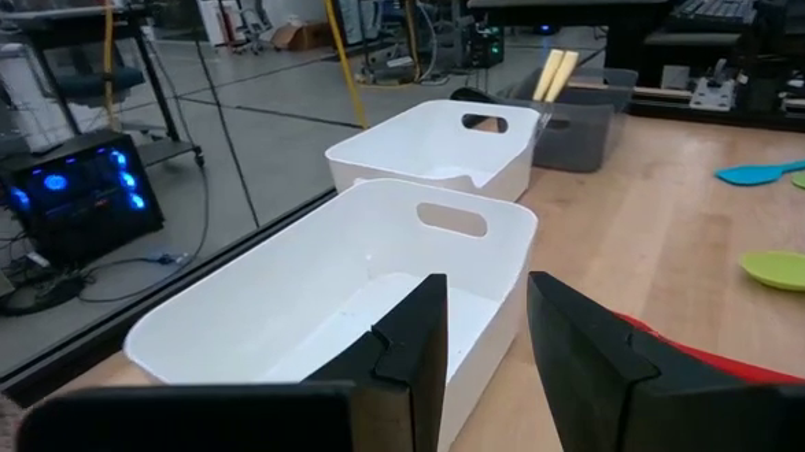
Q: What's the along-axis gap between the gripper tips and the green spoon at [787, 271]?
A: ~188 millimeters
Q: Which way to the green spoon at [787, 271] from the tool tip, left or right?
A: right
